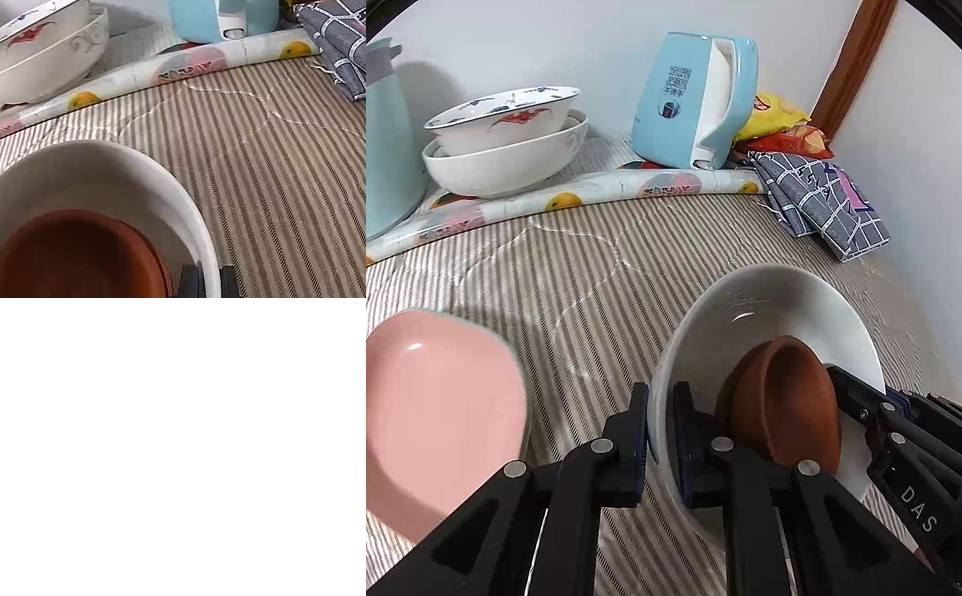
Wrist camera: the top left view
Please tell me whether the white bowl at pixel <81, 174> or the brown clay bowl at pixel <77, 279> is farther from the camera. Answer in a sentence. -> As for the white bowl at pixel <81, 174> and the brown clay bowl at pixel <77, 279>, the farther away is the white bowl.
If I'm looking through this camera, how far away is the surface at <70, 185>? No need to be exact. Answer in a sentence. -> The z-distance from the camera to the surface at <70, 185> is 14 centimetres.
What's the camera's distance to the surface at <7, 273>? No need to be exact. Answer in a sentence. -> The z-distance from the camera to the surface at <7, 273> is 10 centimetres.
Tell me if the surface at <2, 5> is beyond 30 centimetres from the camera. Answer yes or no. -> yes
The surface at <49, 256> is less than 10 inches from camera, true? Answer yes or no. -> yes
